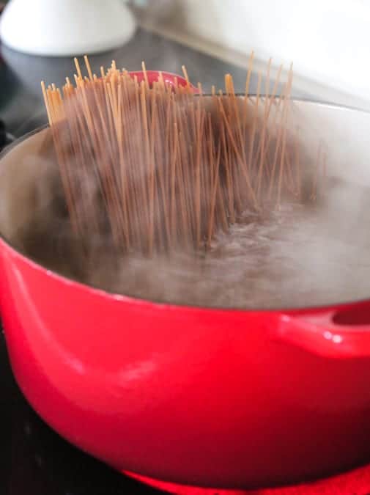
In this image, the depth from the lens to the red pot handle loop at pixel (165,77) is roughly eight hundred sixty-seven millimetres.
